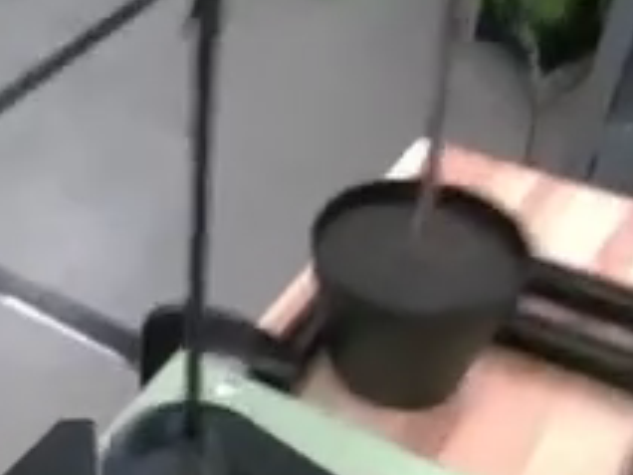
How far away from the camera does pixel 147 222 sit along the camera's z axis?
219.2 centimetres

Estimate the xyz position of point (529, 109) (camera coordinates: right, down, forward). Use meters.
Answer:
(0.495, -0.307, 2.574)

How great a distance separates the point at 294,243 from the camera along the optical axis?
216.1cm

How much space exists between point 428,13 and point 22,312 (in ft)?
5.69

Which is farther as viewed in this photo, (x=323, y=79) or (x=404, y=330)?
(x=323, y=79)

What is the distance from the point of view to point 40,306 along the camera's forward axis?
1.94 m

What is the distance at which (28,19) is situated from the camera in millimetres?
3045

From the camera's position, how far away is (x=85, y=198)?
225.7cm

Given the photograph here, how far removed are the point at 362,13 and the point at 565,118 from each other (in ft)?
2.89

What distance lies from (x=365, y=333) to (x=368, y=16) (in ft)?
8.68

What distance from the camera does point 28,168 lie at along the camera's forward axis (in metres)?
2.35

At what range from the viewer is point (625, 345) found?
2.216 ft

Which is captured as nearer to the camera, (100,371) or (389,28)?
(100,371)

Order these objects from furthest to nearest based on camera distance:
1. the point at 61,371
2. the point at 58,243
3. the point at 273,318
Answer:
the point at 58,243 > the point at 61,371 > the point at 273,318

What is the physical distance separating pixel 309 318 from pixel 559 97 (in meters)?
2.02

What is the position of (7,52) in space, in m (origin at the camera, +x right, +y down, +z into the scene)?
(-0.931, -0.571, 2.860)

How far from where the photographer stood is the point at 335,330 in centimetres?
60.4

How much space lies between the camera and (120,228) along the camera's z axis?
85.67 inches

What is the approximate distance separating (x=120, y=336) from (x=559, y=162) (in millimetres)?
1069

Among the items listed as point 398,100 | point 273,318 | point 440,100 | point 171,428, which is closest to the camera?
point 171,428

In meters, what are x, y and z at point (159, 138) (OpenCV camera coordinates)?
(-0.401, -0.254, 2.481)

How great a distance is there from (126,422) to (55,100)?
2389 millimetres

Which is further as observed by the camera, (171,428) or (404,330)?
(404,330)
